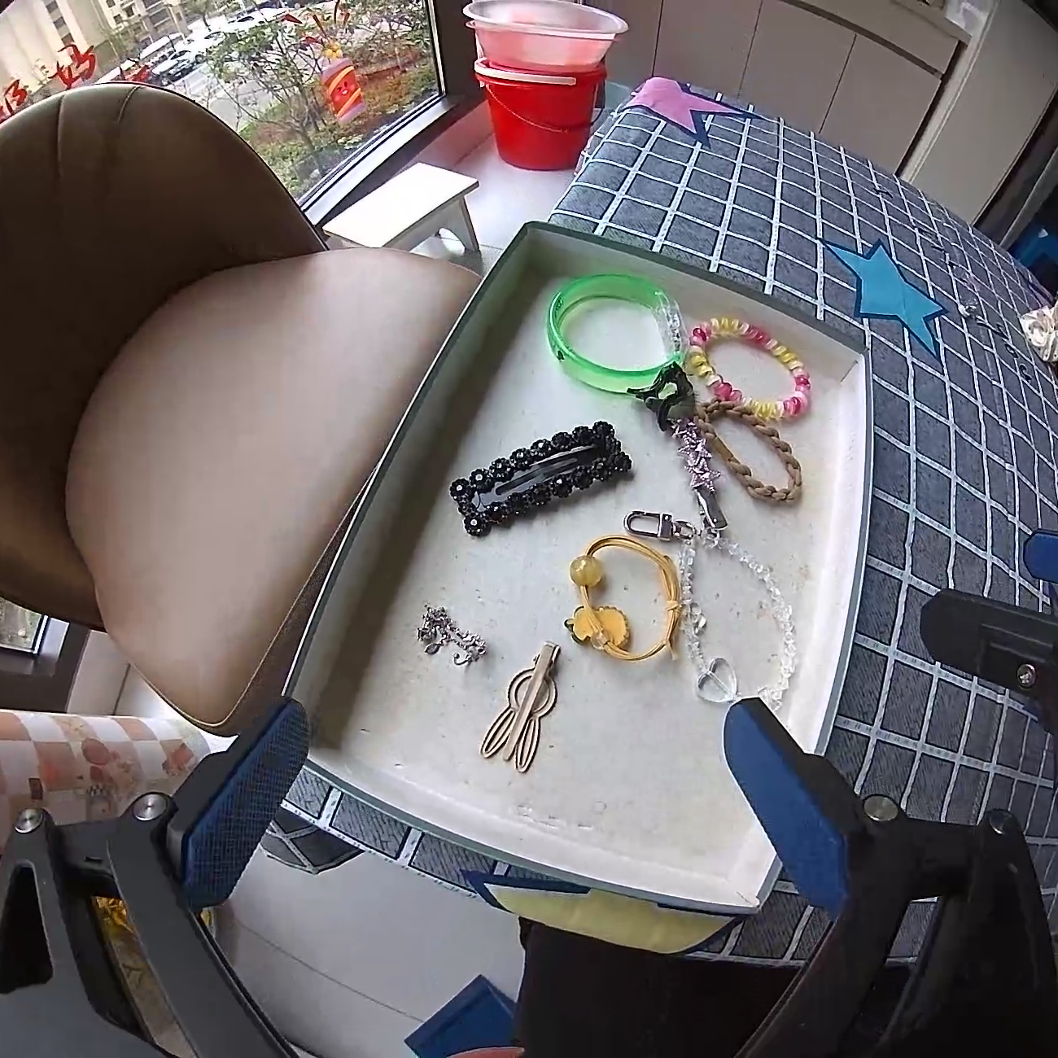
The true length of the black hair clip at <566, 461>, not its pixel size, is 8 centimetres.
A grasp on the black hair clip at <566, 461> requires a jaw opening of about 3 centimetres.
Measured from the camera, the shallow white tray is 19 centimetres away.
In this photo, of the black hair clip at <566, 461> and the red bucket, the more distant one is the red bucket.
